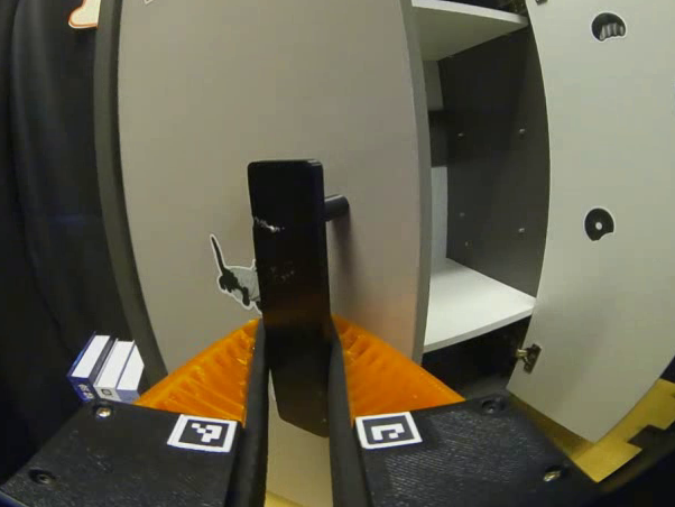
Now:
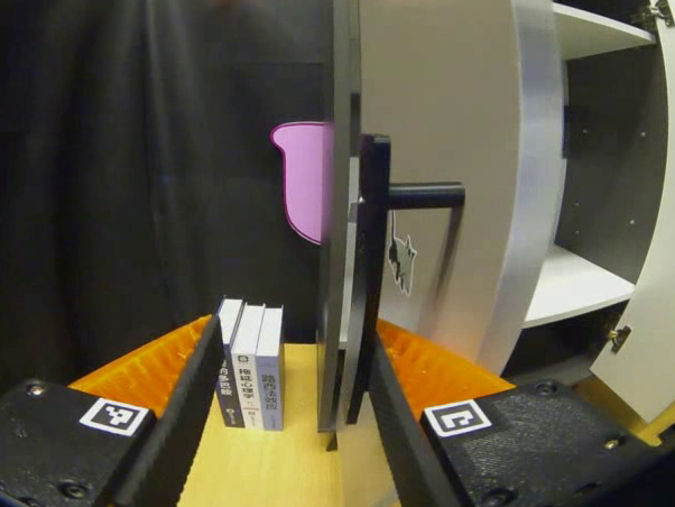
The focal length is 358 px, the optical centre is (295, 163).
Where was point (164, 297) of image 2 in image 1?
[56, 332]
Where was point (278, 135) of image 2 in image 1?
hidden
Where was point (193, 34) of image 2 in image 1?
[55, 70]
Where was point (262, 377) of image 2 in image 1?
hidden
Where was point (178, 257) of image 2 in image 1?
[63, 296]
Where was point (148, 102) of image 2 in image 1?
[16, 141]
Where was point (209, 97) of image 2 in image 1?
[69, 132]
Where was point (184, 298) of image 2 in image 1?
[77, 337]
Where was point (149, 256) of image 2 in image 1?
[34, 296]
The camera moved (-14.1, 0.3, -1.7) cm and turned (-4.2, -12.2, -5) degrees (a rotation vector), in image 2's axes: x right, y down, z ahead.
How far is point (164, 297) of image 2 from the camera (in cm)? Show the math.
Match in image 1: (56, 332)
Lens distortion: too large to triangulate
Depth: about 79.8 cm
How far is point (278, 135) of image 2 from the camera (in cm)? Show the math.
Match in image 1: hidden, so can't triangulate
Depth: about 76.2 cm
